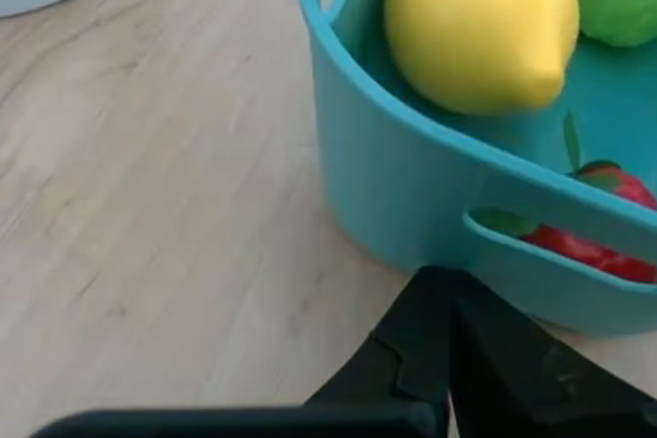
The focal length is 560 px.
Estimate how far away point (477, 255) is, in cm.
9.8
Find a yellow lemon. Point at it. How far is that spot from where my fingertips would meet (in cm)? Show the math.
Where the fingertips would meet: at (450, 298), depth ≈ 11.0 cm
Yellow lemon: at (481, 6), depth ≈ 11.0 cm
Forward = object depth - fingertip depth = 11.0 - 11.0 = 0.0 cm
Right of the fingertips ≈ 0.6 cm
Down from the fingertips ≈ -5.7 cm
Distance = √(forward² + right² + down²) = √(0.0² + 0.6² + (-5.7)²) = 5.7 cm
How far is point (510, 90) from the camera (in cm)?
11.4
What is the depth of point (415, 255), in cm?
10.7
